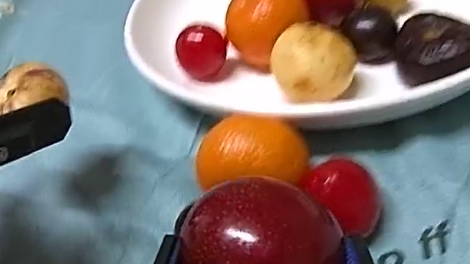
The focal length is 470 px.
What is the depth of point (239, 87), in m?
0.249
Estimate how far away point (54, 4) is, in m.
0.428
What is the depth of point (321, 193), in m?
0.165
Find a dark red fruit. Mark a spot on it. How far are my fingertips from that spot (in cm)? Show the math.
Where the fingertips would meet: pixel (270, 258), depth ~ 12.9 cm
Dark red fruit: pixel (262, 253), depth ~ 10.6 cm
Ahead = object depth - fingertip depth = 10.6 - 12.9 = -2.3 cm
Right of the fingertips ~ -0.2 cm
Down from the fingertips ~ -0.8 cm
Total distance = sqrt(ahead**2 + right**2 + down**2) = sqrt((-2.3)**2 + (-0.2)**2 + (-0.8)**2) = 2.4 cm
